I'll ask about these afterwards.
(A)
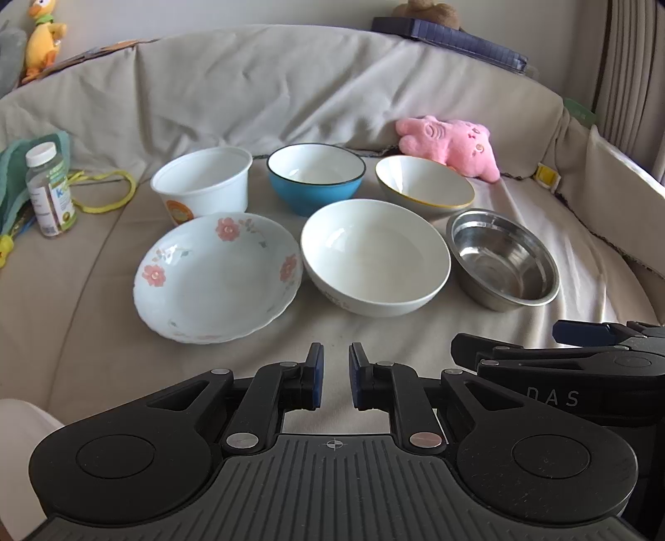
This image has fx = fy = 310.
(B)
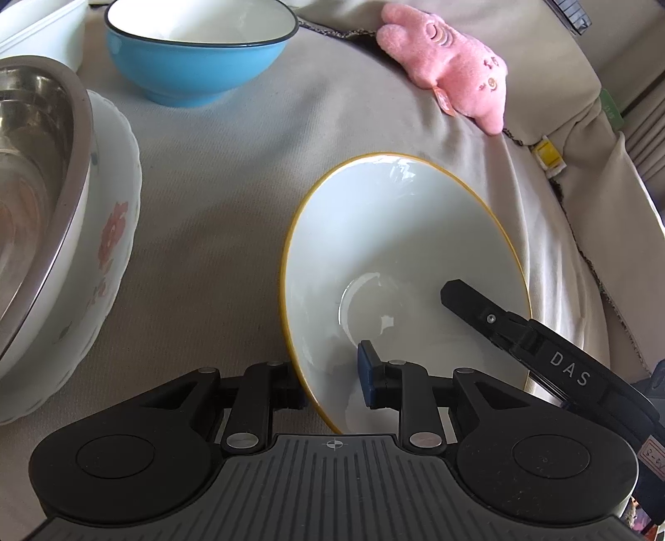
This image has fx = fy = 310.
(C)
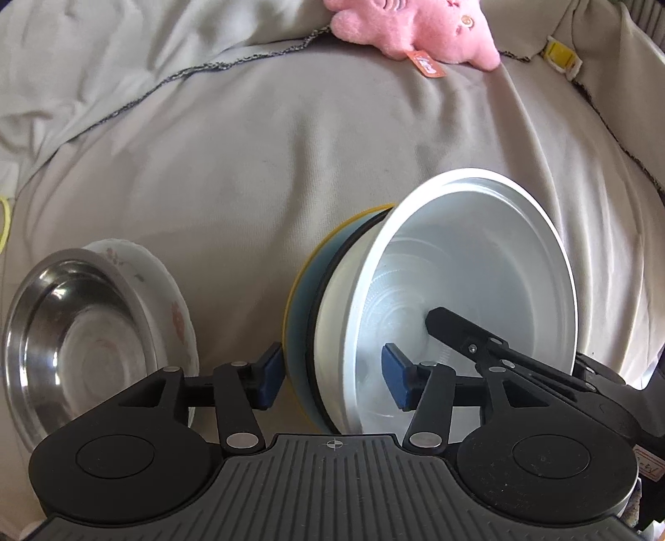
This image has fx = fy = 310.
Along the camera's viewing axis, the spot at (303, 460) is 0.06 m out.
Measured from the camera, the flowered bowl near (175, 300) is 0.19 m away.
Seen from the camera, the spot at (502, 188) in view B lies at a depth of 0.33 m.
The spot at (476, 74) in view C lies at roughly 0.33 m from the camera.
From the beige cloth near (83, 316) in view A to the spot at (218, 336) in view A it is 0.21 m.
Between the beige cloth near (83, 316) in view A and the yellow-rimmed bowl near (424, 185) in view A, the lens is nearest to the beige cloth.
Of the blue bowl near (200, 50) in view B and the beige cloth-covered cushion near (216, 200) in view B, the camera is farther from the beige cloth-covered cushion.
